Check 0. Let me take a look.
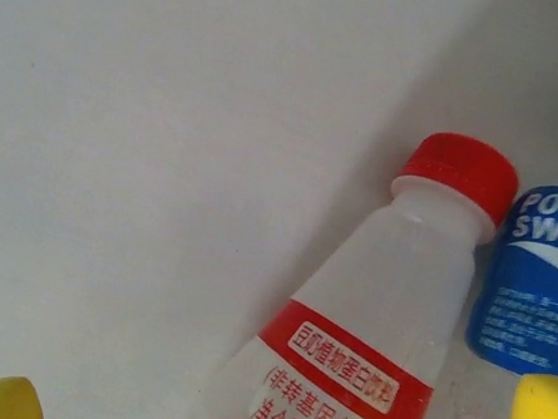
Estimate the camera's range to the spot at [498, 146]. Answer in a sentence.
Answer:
The spot at [498, 146] appears at a camera distance of 159 millimeters.
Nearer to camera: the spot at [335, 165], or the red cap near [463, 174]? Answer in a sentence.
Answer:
Between the red cap near [463, 174] and the spot at [335, 165], the nearer to the camera turns out to be the red cap near [463, 174].
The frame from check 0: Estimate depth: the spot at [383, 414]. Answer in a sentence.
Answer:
Along the camera's viewing axis, the spot at [383, 414] is 106 millimeters out.
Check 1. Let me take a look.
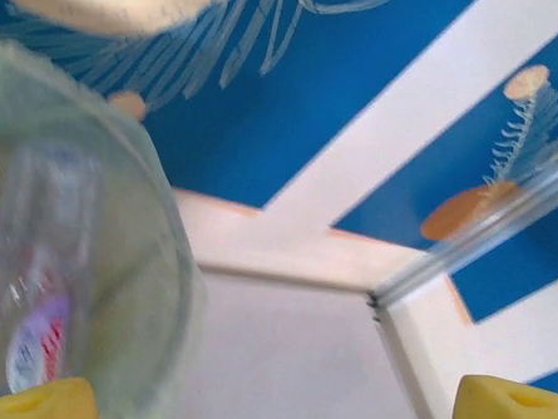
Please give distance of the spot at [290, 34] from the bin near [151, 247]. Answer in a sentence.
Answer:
Measured in 3D, the distance from the spot at [290, 34] to the bin near [151, 247] is 241 millimeters.
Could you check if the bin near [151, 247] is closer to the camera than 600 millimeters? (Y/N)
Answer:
Y
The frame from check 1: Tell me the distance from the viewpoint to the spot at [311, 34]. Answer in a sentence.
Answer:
The image puts the spot at [311, 34] at a depth of 439 millimeters.
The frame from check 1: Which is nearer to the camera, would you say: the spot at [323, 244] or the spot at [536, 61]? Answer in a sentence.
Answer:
From the camera's viewpoint, the closer of the spot at [323, 244] and the spot at [536, 61] is the spot at [536, 61].
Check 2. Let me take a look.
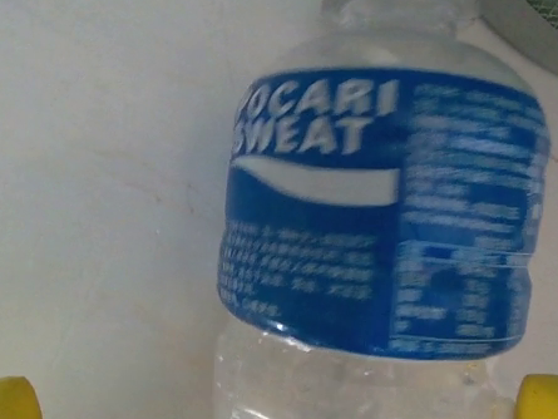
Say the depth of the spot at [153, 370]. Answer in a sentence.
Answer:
The image puts the spot at [153, 370] at a depth of 123 millimeters.
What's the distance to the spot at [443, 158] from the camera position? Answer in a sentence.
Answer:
The camera sees the spot at [443, 158] at a depth of 76 millimeters.
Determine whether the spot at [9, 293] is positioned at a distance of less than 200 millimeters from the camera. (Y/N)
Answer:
Y
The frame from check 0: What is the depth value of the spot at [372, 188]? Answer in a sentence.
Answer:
Looking through the camera, the spot at [372, 188] is about 154 millimeters away.
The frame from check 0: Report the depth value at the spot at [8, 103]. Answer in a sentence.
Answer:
The camera's distance to the spot at [8, 103] comes out to 141 millimeters.
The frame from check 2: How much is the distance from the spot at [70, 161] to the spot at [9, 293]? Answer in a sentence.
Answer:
The 3D distance between the spot at [70, 161] and the spot at [9, 293] comes to 34 millimeters.
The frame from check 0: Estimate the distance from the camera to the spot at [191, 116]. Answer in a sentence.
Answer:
Seen from the camera, the spot at [191, 116] lies at a depth of 148 millimeters.
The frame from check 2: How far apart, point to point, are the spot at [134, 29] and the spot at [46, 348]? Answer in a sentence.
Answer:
The direct distance between the spot at [134, 29] and the spot at [46, 348] works out to 78 millimeters.
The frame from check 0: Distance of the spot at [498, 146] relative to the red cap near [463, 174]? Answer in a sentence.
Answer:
As the crow flies, the red cap near [463, 174] to the spot at [498, 146] is 40 millimeters.
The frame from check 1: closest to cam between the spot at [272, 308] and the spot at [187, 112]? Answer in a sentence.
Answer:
Of the spot at [272, 308] and the spot at [187, 112], the one in front from the camera's view is the spot at [187, 112].
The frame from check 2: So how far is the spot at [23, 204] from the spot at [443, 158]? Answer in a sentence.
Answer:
As the crow flies, the spot at [23, 204] to the spot at [443, 158] is 91 millimeters.
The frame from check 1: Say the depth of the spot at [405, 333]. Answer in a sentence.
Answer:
The z-distance from the camera to the spot at [405, 333] is 918 millimeters.
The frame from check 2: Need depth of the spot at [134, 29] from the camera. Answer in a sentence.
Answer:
The spot at [134, 29] lies at roughly 117 millimeters from the camera.
